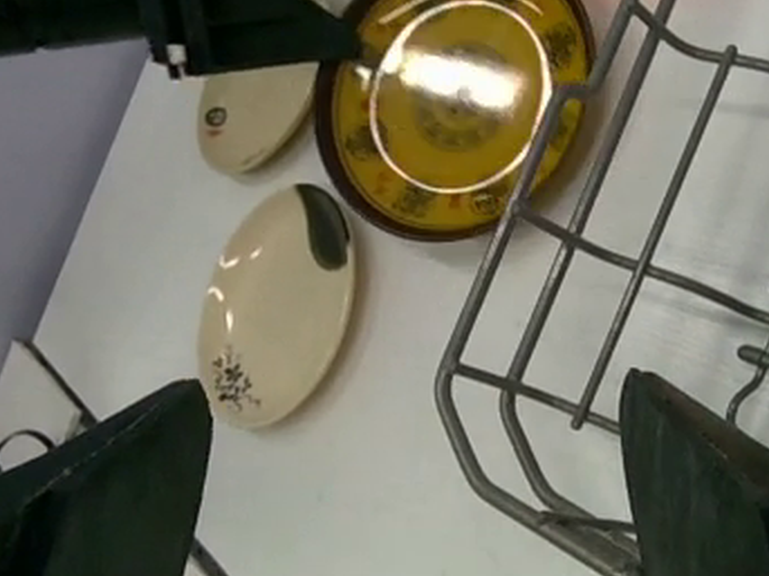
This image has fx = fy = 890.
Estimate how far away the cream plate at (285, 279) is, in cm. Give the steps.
True span ~ 15.1 cm
Edges: (238, 427), (317, 189)
Span in the image = sqrt((317 - 238)**2 + (427 - 189)**2) = 251 px
Distance from the camera = focal length * true span / span in the image = 890 * 15.1 / 251 = 53.5 cm
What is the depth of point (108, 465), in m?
0.10
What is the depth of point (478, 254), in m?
0.44
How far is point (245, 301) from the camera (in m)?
0.58
